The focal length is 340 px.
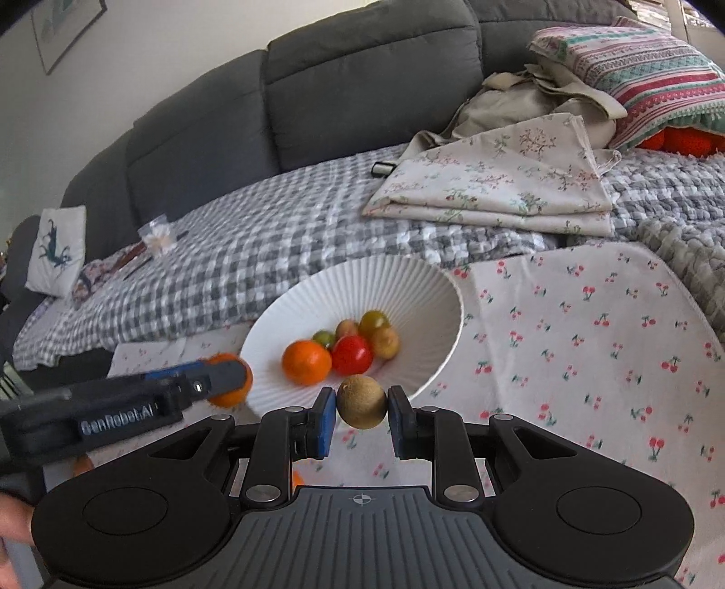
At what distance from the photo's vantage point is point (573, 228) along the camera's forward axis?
30.7cm

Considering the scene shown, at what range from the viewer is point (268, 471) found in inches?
2.53

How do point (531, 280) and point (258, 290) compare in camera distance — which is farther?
point (258, 290)

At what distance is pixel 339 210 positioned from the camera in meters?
0.47

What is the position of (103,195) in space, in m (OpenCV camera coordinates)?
(-0.988, -0.445, 0.940)

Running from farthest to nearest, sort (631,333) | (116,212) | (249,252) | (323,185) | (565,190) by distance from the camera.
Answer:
1. (116,212)
2. (323,185)
3. (249,252)
4. (565,190)
5. (631,333)

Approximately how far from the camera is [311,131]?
0.76 m

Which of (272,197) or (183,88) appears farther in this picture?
(183,88)

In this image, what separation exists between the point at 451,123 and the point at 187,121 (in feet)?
2.56

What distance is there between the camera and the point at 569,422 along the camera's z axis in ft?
0.66

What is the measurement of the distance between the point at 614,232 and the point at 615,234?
0.01m

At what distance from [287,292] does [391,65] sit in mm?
640

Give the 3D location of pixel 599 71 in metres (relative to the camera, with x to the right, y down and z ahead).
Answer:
(0.367, -0.377, 0.326)

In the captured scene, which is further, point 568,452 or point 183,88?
point 183,88

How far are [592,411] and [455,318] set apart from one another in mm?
133

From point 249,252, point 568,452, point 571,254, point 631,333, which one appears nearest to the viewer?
point 568,452

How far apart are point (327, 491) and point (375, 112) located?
0.82m

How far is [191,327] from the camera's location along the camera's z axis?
449mm

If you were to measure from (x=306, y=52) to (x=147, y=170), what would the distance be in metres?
0.65

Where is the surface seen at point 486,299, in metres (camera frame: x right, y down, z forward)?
(0.119, -0.013, 0.314)

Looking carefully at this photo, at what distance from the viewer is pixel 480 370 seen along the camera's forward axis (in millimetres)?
267

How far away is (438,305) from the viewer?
296mm

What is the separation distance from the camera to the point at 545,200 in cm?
33.4
